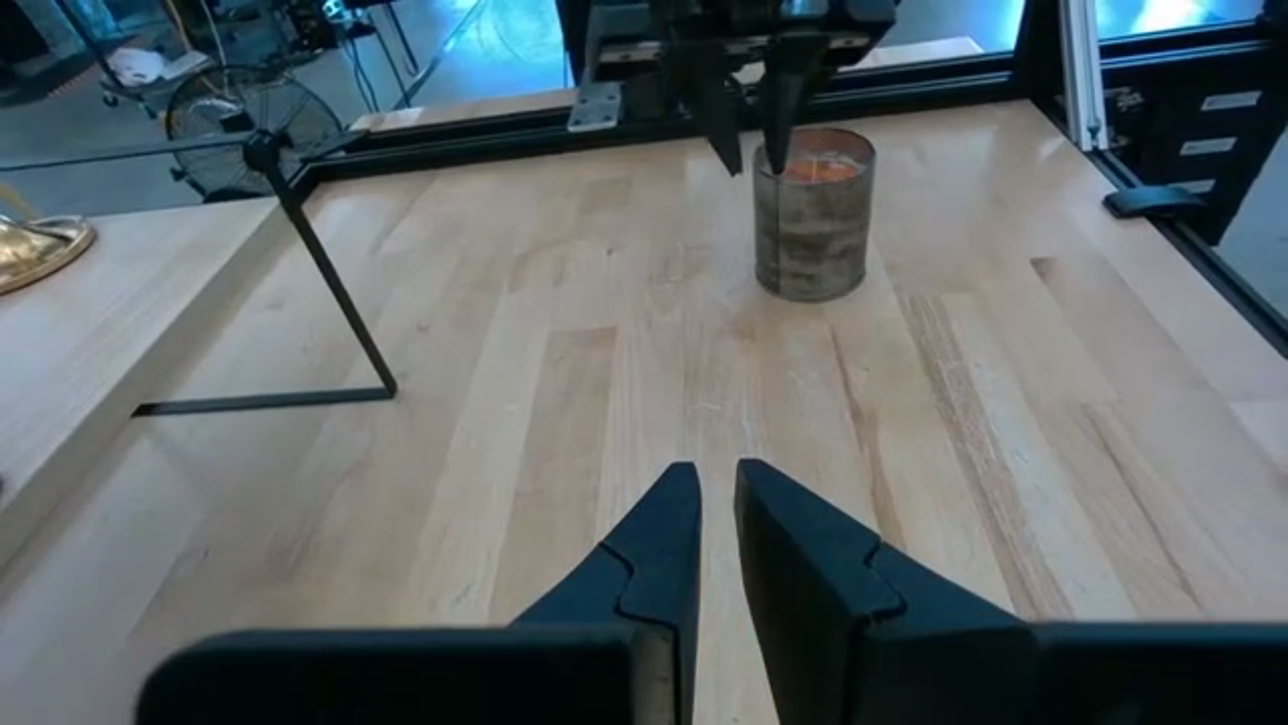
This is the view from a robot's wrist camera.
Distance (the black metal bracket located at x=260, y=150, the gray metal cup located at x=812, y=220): 12 in.
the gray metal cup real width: 3 in.
